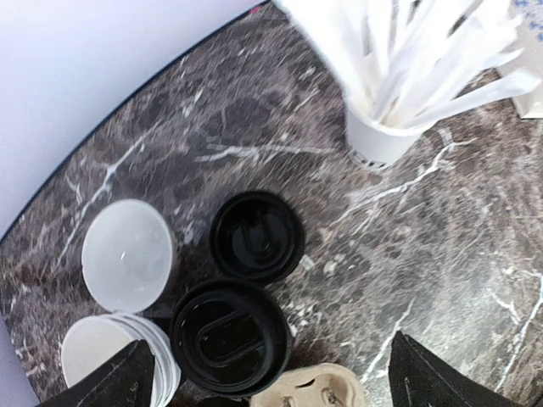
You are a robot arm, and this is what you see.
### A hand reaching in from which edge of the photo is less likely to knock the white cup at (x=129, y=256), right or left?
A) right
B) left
A) right

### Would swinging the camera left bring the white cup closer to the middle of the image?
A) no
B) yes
B) yes

